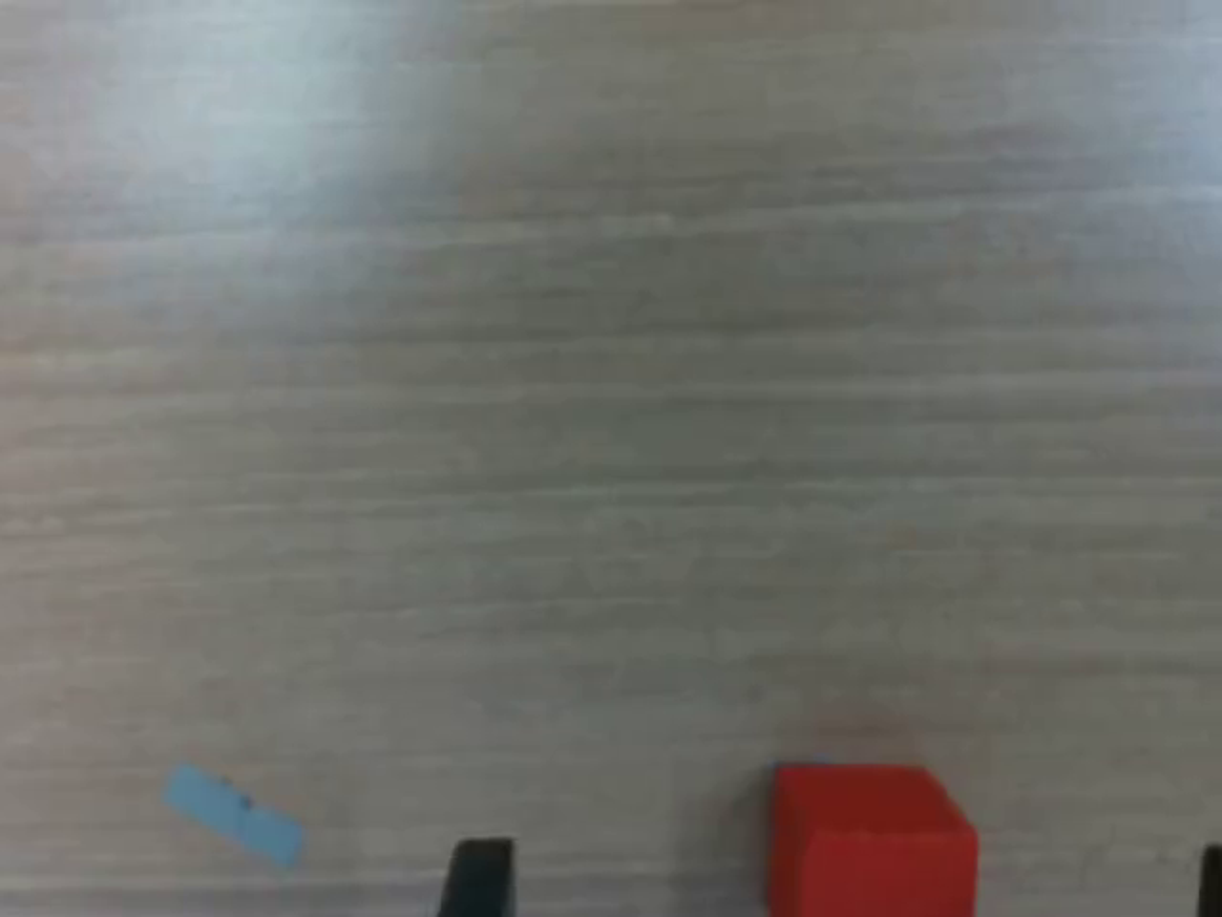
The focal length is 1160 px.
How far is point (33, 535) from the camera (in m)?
0.186
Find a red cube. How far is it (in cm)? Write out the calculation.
Pixel: (871, 841)
Opposite edges: (774, 840), (976, 840)
Span in pixels = 976 - 774 = 202 px
True span ~ 3.1 cm
Distance from the camera = focal length * true span / span in pixels = 1160 * 3.1 / 202 = 17.8 cm
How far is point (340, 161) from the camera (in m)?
0.178
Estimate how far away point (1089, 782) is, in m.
0.188
